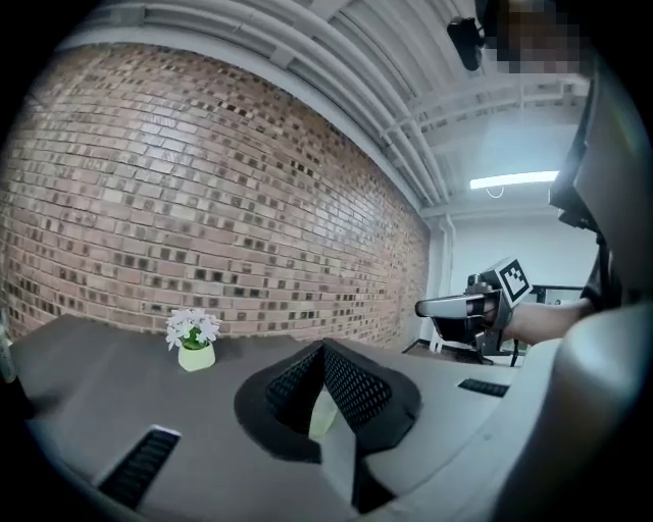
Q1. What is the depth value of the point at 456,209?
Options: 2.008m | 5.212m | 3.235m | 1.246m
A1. 2.008m

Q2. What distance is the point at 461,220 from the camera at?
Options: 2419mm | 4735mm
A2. 2419mm

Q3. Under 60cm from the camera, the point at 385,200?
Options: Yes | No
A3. No

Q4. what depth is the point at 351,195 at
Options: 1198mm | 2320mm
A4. 1198mm

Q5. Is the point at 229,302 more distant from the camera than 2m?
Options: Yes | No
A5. No

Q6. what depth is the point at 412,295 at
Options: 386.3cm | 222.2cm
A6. 222.2cm

